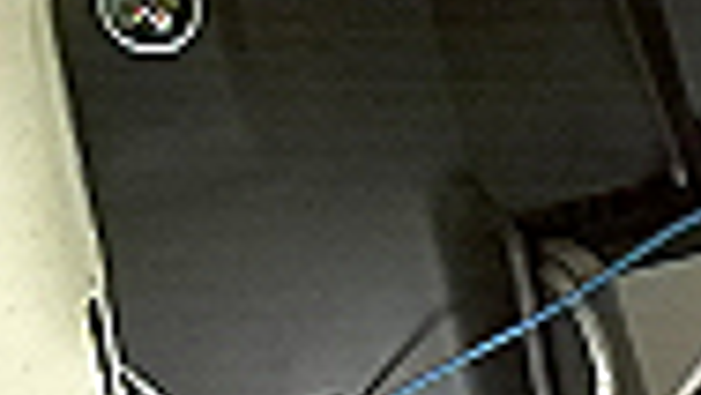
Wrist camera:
Query: From where the camera stands, is point (x=458, y=339) or point (x=70, y=219) closer? Answer in a sentence.
Result: Checking point (x=458, y=339) against point (x=70, y=219), the one with less depth is point (x=458, y=339).
Query: Depth to point (x=294, y=204), please. Answer in a sentence.
Result: From the lens, point (x=294, y=204) is about 42.1 centimeters away.
Query: Is point (x=272, y=197) less than 90 centimeters out from the lens?
Result: Yep.
Query: How far does point (x=93, y=324) lie from the point of view of this shot? Answer in a sentence.
Result: Point (x=93, y=324) sits 42.8 centimeters from the camera.
Query: Any idea how far point (x=294, y=204) is from point (x=167, y=331)? Answer in a sentence.
Result: The 3D distance between point (x=294, y=204) and point (x=167, y=331) comes to 10.0 centimeters.
Query: how far away is point (x=272, y=197) from point (x=70, y=219)
Answer in a sentence.
Result: A straight line from point (x=70, y=219) to point (x=272, y=197) would be 33.4 centimeters long.
